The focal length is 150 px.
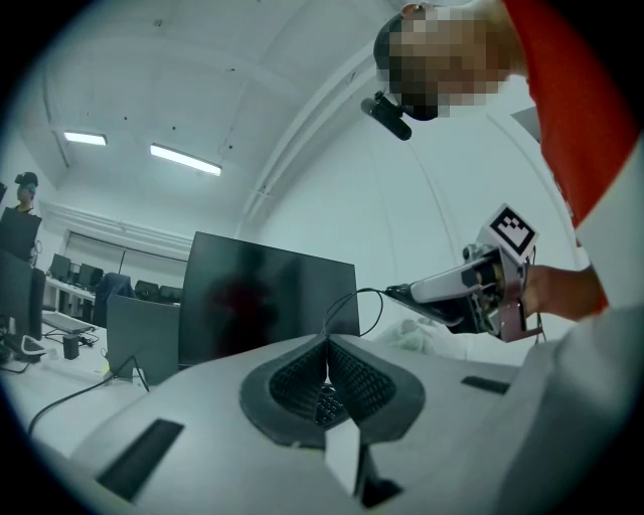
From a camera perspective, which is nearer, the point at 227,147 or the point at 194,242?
the point at 194,242

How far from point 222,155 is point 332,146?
2057 mm

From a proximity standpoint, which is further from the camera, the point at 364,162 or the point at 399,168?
the point at 364,162

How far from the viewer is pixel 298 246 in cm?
161.6

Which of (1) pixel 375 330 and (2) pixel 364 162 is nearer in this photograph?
(1) pixel 375 330

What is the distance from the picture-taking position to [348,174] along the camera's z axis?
1.225 meters

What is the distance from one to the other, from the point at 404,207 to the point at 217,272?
901 millimetres

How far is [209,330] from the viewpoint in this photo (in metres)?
0.309

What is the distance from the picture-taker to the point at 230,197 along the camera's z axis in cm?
301.3

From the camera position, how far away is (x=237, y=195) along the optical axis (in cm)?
301.5

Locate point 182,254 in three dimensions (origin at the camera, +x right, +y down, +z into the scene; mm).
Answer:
(-3206, -44, 2733)

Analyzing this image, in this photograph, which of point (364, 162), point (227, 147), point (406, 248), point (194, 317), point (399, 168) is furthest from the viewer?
point (227, 147)

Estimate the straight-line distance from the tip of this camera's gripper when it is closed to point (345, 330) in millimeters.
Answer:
508

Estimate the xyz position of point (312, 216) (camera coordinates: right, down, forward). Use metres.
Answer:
(-0.111, -0.416, 1.534)

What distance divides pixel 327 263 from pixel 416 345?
1.426 ft

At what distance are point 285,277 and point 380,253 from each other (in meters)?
0.585

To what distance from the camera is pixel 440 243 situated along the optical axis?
0.592 metres

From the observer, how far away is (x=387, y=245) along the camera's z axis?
0.809 metres

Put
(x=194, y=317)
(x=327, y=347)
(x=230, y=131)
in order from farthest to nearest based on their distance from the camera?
(x=230, y=131)
(x=194, y=317)
(x=327, y=347)

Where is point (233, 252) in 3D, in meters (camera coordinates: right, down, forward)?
(-0.257, -0.011, 0.401)

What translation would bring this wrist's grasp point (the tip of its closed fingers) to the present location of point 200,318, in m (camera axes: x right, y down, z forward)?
(-0.315, 0.101, 0.195)

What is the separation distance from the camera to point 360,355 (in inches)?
2.89

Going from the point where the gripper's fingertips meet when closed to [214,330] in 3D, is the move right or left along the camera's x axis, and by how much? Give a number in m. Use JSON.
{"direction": "left", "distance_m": 0.284}

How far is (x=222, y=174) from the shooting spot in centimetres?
248.0

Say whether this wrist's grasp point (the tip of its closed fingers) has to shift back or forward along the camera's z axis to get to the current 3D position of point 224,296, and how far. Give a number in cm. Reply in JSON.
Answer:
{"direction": "forward", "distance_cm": 24.6}

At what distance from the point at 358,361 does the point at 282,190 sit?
3.005 m

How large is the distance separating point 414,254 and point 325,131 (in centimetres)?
210.7
